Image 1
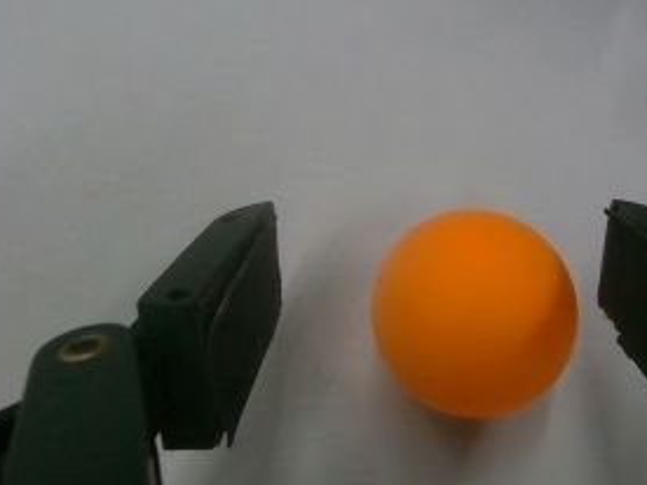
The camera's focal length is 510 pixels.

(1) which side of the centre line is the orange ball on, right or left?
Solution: right
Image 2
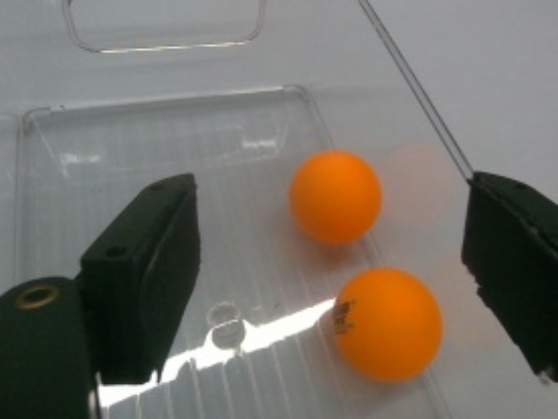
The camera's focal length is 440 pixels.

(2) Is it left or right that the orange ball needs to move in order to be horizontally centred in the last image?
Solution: left
